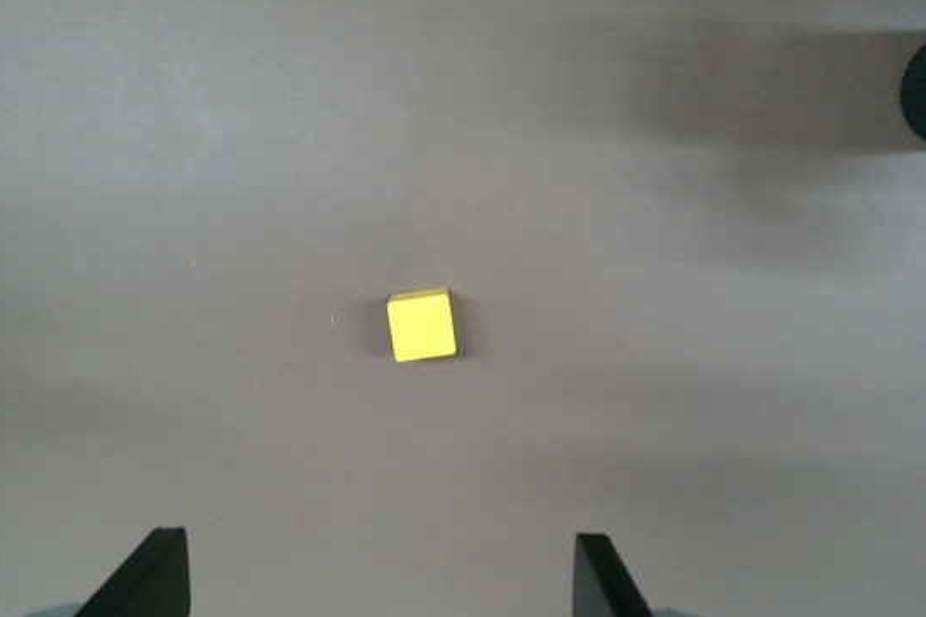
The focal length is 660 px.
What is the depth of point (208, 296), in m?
0.574
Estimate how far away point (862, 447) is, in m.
0.578
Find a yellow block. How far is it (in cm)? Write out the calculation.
Position in the image: (420, 316)
Edge pixels: (417, 293), (426, 357)
Apparent span = sqrt((426 - 417)**2 + (357 - 293)**2) = 65 px
True span ~ 5.1 cm
Distance from the camera = focal length * true span / apparent span = 660 * 5.1 / 65 = 51.8 cm
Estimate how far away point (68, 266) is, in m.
0.572
